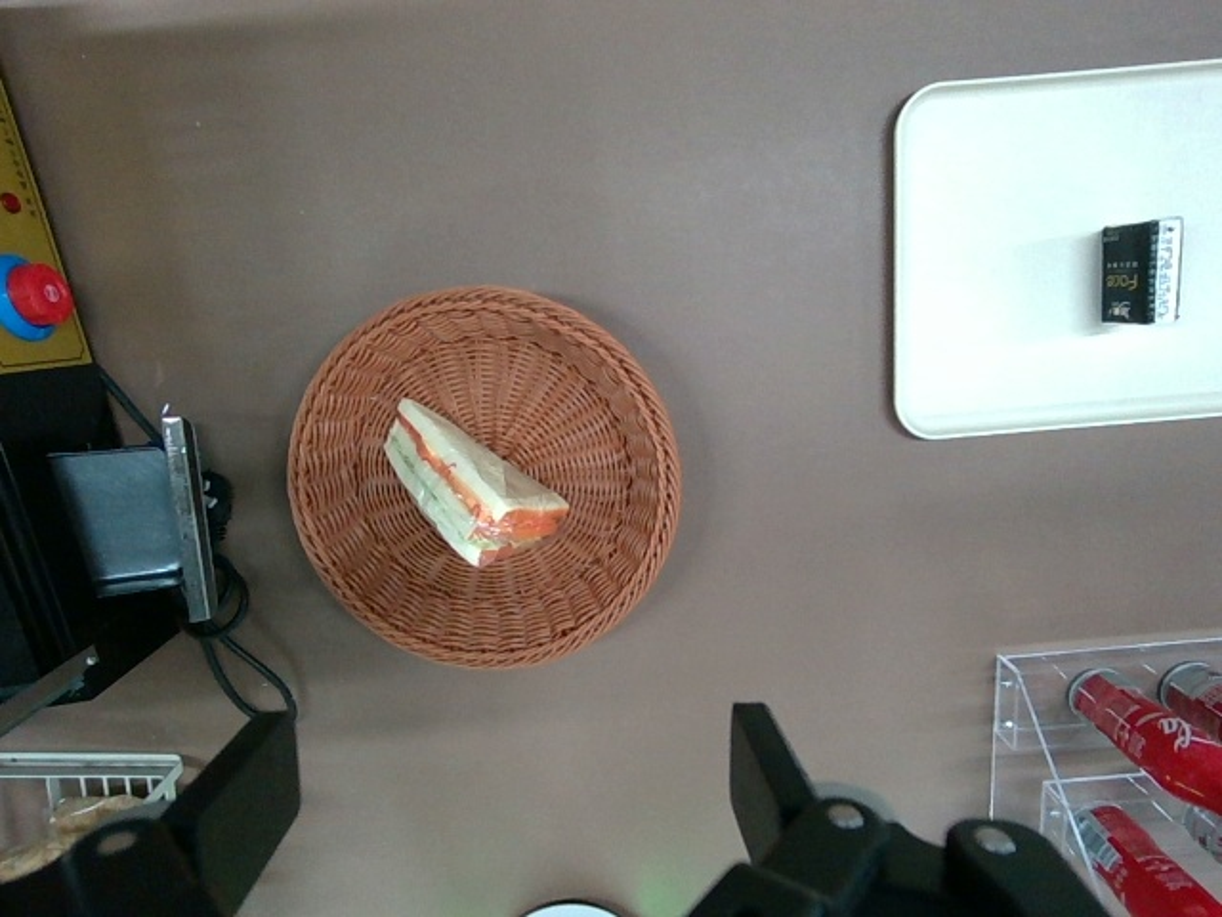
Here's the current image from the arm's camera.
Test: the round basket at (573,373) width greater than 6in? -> Yes
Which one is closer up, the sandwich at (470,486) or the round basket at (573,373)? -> The sandwich
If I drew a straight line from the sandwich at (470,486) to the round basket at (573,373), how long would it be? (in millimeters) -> 133mm
